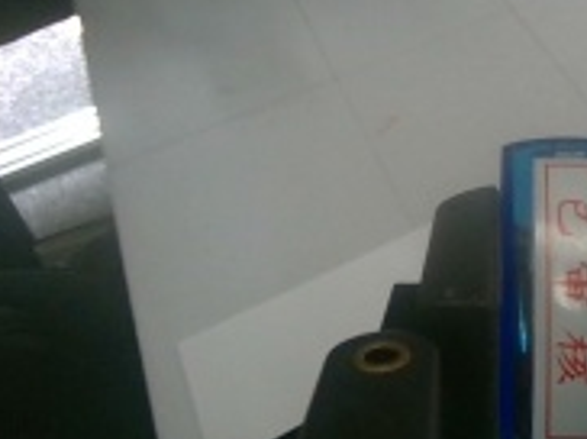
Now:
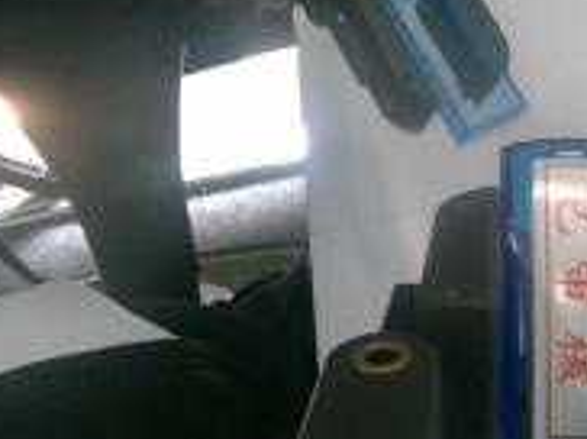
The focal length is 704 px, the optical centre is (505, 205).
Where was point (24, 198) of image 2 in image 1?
out of view
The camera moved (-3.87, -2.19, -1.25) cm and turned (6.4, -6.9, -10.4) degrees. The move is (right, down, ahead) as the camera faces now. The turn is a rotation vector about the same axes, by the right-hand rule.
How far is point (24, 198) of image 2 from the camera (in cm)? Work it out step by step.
Match in image 1: out of view, so can't triangulate
Estimated depth ≈ 132.6 cm
